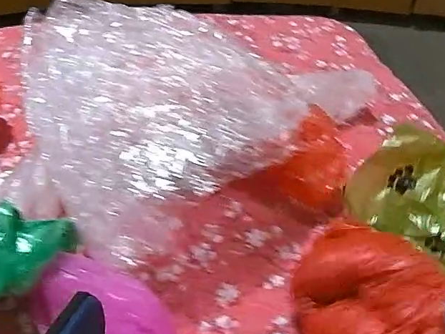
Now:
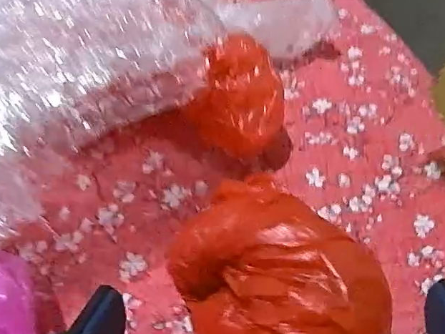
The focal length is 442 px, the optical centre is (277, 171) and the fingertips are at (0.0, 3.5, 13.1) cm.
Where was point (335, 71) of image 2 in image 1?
[373, 135]
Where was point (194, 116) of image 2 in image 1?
[275, 173]
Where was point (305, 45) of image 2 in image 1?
[349, 112]
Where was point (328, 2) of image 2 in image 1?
[369, 76]
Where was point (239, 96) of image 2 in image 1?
[310, 156]
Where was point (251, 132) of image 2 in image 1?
[321, 186]
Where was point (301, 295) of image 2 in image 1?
[428, 304]
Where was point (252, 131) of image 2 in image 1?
[322, 185]
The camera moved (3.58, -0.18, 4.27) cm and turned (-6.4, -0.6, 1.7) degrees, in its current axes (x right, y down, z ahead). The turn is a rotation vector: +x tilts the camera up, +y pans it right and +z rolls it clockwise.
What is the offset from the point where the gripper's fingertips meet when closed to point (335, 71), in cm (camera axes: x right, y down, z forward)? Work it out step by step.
Match in image 1: (373, 135)
Lens distortion: small
Without the rotation = (373, 135) rotated by (6.4, 0.6, -1.7) degrees = (378, 82)
Shift in x = 378 - 335 = 43 px
Pixels from centre = 378 - 277 = 101 px
Depth = (focal length * move right - pixels from centre * move ahead) / shift = (442 * 3.58 - 101 * 4.27) / 43 = (1582.36 - 431.27) / 43 = 1151.09 / 43 = 26.8 cm
Right of the camera ≈ 3.6 cm
Down from the camera ≈ -6.2 cm
Offset = (right, down, depth) - fingertips = (3.6, -6.2, 26.8) - (0.0, 3.5, 13.1) = (3.6, -9.7, 13.7) cm
Would the fingertips close on that exact spot? no
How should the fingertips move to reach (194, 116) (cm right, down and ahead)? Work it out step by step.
Match in image 1: (275, 173)
Lens distortion: small
Without the rotation = (275, 173) rotated by (6.4, 0.6, -1.7) degrees = (279, 123)
Shift in x = 279 - 194 = 85 px
Pixels from centre = 279 - 277 = 2 px
Depth = (focal length * move right - pixels from centre * move ahead) / shift = (442 * 3.58 - 2 * 4.27) / 85 = (1582.36 - 8.54) / 85 = 1573.82 / 85 = 18.5 cm
Right of the camera = (x - centre x) * depth / focal length = (194 - 277) * 18.5 / 442 = -3.5 cm
Down from the camera = (y - centre y) * depth / focal length = (116 - 171) * 18.5 / 442 = -2.3 cm
Offset = (right, down, depth) - fingertips = (-3.5, -2.3, 18.5) - (0.0, 3.5, 13.1) = (-3.5, -5.8, 5.4) cm
Would the fingertips close on that exact spot? no
